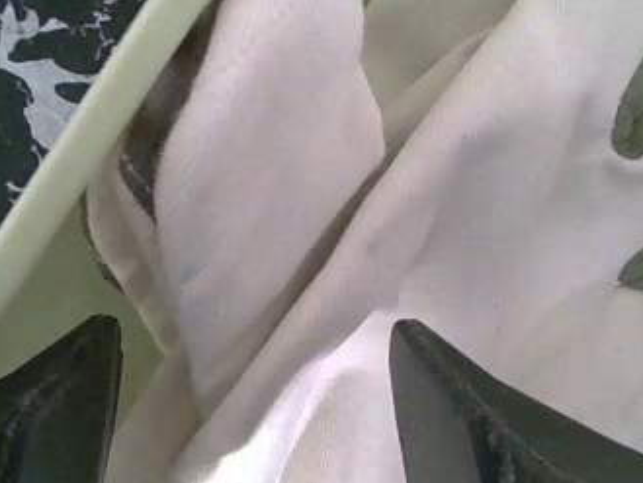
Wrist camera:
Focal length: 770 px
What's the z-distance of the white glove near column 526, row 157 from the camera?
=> 149 mm.
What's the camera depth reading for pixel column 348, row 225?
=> 138 mm.
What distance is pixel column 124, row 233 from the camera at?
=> 132 mm.
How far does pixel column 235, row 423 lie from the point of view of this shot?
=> 135 mm.
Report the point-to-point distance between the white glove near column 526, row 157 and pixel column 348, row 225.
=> 38 mm.
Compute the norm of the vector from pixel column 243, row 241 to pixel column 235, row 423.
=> 34 mm.
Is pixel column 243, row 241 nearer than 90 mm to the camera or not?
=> Nope.
